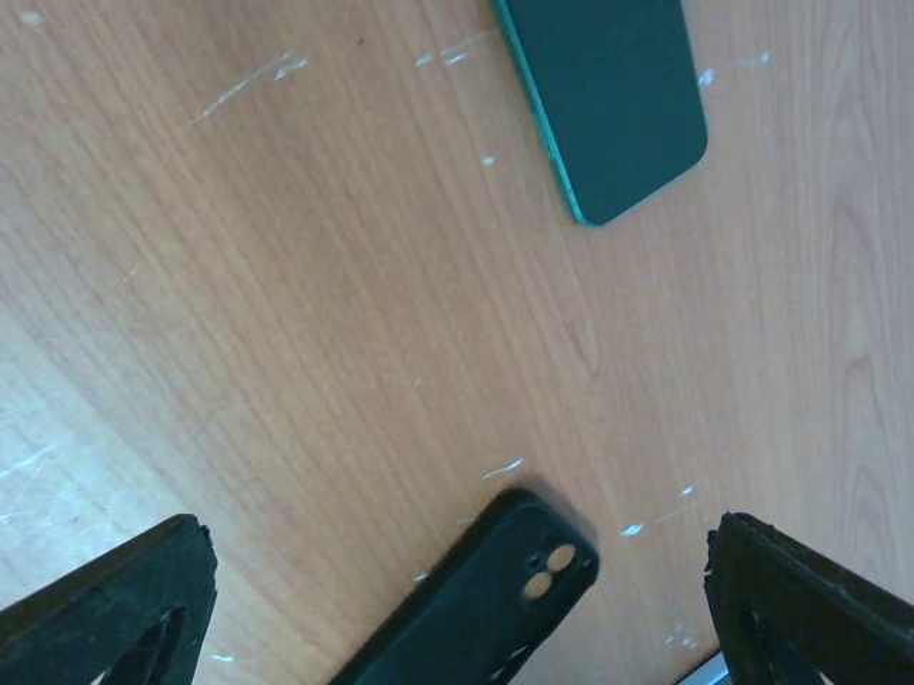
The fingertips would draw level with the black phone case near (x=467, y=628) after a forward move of 10.9 cm.
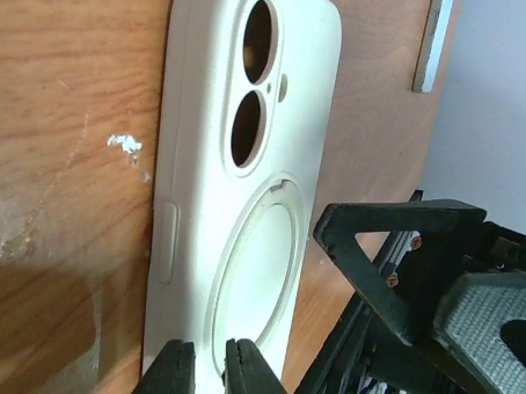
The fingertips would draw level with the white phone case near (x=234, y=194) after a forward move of 1.7 cm.
